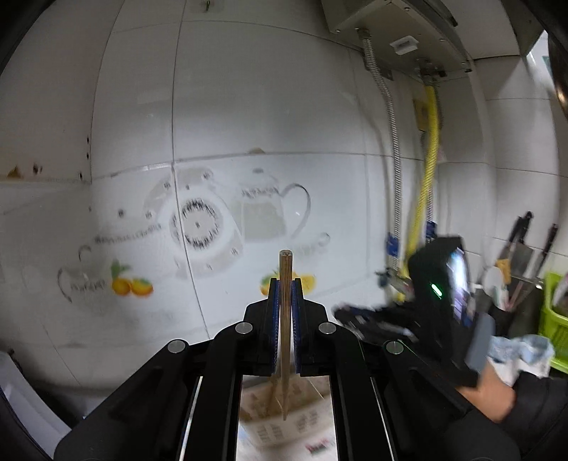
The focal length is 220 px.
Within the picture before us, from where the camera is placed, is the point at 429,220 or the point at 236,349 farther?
the point at 429,220

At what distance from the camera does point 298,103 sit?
1.015ft

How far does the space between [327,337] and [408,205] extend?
0.48 meters

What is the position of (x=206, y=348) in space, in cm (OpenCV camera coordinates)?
(-3.1, 4.7, 7.3)

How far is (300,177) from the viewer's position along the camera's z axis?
0.33 m

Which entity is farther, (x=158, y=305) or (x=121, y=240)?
(x=158, y=305)

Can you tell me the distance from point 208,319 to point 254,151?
260 mm

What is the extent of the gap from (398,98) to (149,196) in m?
0.56

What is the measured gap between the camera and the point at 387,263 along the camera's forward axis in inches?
17.67

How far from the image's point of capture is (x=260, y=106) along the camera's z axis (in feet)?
0.93

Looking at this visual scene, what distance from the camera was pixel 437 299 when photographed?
4.40 inches

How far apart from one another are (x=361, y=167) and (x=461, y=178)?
1.146ft

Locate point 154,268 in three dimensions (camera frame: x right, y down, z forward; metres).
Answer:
(-0.181, 0.054, 0.257)

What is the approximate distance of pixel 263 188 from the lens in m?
0.31

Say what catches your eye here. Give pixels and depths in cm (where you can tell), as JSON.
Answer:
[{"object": "cream slotted plastic holder", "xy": [276, 407], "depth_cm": 25.6}, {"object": "thin wooden chopstick", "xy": [284, 320]}]

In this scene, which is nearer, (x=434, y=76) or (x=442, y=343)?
(x=442, y=343)

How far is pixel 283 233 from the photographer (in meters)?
0.34

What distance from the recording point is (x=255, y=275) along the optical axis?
12.82 inches
